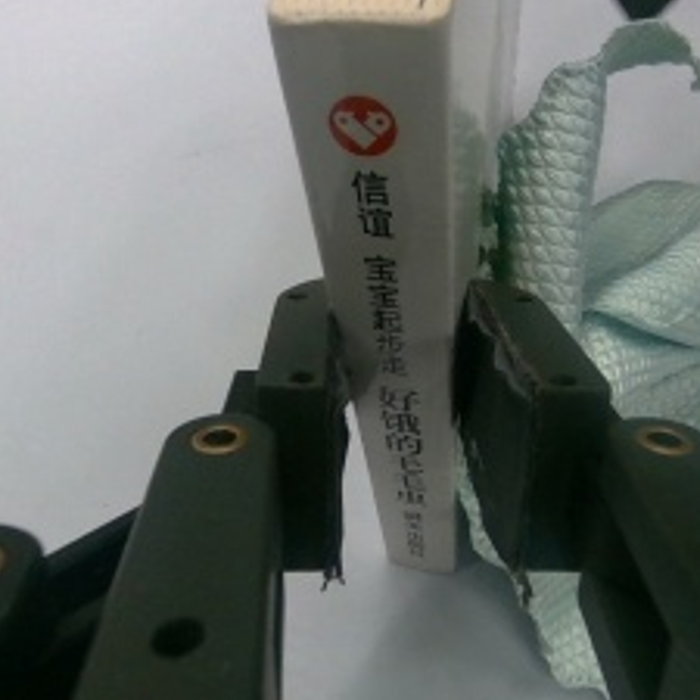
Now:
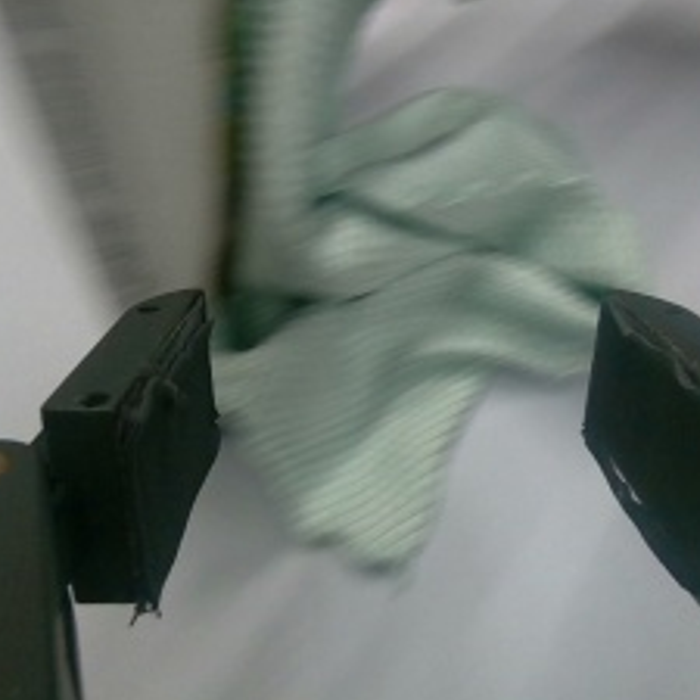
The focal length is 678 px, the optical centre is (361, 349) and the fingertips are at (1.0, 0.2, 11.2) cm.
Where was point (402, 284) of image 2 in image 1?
[644, 400]
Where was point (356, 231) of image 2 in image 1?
[606, 345]
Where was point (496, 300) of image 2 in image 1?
out of view
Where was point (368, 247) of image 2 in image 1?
[617, 360]
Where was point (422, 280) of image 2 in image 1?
[665, 393]
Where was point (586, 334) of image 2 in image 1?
out of view
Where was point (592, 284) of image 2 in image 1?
out of view
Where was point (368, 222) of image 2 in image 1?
[610, 337]
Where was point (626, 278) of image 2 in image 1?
out of view
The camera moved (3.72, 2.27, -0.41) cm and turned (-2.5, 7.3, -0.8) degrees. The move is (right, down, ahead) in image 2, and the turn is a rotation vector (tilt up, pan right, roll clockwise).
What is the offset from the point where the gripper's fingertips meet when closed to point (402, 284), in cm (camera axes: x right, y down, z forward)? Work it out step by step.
Match in image 1: (644, 400)
Lens distortion: small
Without the rotation = (644, 400) rotated by (2.5, -7.3, 0.8) degrees = (546, 372)
Shift in x = 546 − 402 = 144 px
Pixels from centre = 546 − 361 = 185 px
Depth = (focal length × move right − pixels from centre × move ahead) / shift = (678 × 3.72 − 185 × (-0.41)) / 144 = (2522.16 − (-75.85)) / 144 = 2598.01 / 144 = 18.0 cm
Right of the camera = (x − centre x) × depth / focal length = (402 − 361) × 18.0 / 678 = 1.1 cm
Down from the camera = (y − centre y) × depth / focal length = (284 − 349) × 18.0 / 678 = -1.7 cm
Offset = (right, down, depth) − fingertips = (1.1, -1.7, 18.0) − (1.0, 0.2, 11.2) = (0.1, -1.9, 6.8) cm
Between the fingers? no
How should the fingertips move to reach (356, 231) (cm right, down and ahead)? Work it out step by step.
Match in image 1: (606, 345)
Lens distortion: small
Without the rotation = (606, 345) rotated by (2.5, -7.3, 0.8) degrees = (513, 319)
Shift in x = 513 − 356 = 157 px
Pixels from centre = 513 − 361 = 152 px
Depth = (focal length × move right − pixels from centre × move ahead) / shift = (678 × 3.72 − 152 × (-0.41)) / 157 = (2522.16 − (-62.32)) / 157 = 2584.48 / 157 = 16.5 cm
Right of the camera = (x − centre x) × depth / focal length = (356 − 361) × 16.5 / 678 = -0.1 cm
Down from the camera = (y − centre y) × depth / focal length = (231 − 349) × 16.5 / 678 = -2.9 cm
Offset = (right, down, depth) − fingertips = (-0.1, -2.9, 16.5) − (1.0, 0.2, 11.2) = (-1.1, -3.1, 5.3) cm
Between the fingers? no
